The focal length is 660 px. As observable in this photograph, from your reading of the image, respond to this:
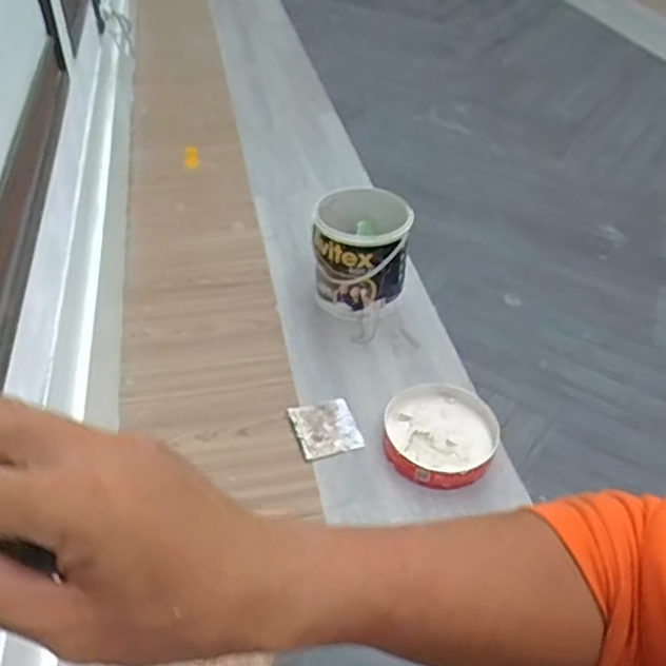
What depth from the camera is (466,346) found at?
1.22 m

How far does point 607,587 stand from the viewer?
0.32 metres

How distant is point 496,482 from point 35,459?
32.85 inches

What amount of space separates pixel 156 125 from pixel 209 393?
102.7 centimetres

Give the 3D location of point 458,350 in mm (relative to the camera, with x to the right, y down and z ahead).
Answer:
(232, 32, 1216)

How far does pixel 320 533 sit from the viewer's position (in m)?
0.29

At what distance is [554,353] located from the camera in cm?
119.4

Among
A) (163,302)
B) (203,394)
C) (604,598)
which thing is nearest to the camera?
(604,598)

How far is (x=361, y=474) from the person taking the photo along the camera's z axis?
980 millimetres

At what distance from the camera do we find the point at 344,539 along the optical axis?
293 mm

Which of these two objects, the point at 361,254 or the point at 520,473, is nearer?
the point at 520,473

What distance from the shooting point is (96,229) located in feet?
3.68

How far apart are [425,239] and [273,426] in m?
0.61

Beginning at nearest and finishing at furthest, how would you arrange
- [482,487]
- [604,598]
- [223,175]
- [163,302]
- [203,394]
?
[604,598] < [482,487] < [203,394] < [163,302] < [223,175]

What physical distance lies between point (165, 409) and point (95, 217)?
0.35 metres

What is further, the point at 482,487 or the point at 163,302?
the point at 163,302

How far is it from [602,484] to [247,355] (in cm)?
62.8

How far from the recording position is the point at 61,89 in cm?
103.9

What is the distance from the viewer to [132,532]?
0.727 feet

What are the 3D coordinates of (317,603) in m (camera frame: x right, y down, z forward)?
(-0.006, 0.106, 0.258)

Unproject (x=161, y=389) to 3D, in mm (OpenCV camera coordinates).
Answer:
(-289, 95, 1115)

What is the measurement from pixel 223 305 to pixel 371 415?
402 millimetres

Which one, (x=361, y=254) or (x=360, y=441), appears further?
(x=361, y=254)
